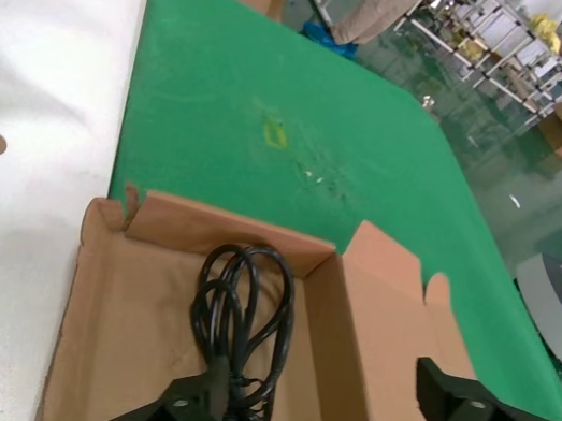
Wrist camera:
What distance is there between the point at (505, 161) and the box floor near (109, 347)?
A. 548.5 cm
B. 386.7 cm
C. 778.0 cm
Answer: B. 386.7 cm
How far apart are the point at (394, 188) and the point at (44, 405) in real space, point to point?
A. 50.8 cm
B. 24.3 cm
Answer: A. 50.8 cm
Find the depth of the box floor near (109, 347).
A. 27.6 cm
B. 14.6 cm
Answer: A. 27.6 cm
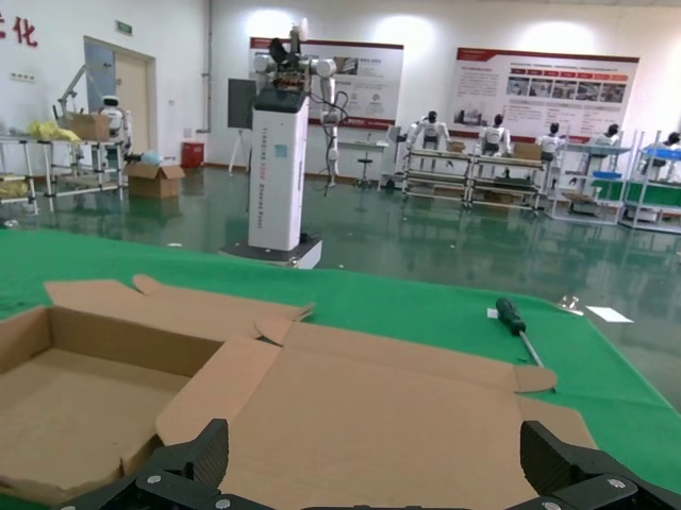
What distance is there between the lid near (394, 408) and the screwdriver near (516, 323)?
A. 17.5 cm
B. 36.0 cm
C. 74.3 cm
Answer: B. 36.0 cm
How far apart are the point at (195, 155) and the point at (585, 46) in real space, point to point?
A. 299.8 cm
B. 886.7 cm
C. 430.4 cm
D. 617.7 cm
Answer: D. 617.7 cm
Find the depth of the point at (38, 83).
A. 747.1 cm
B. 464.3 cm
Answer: B. 464.3 cm
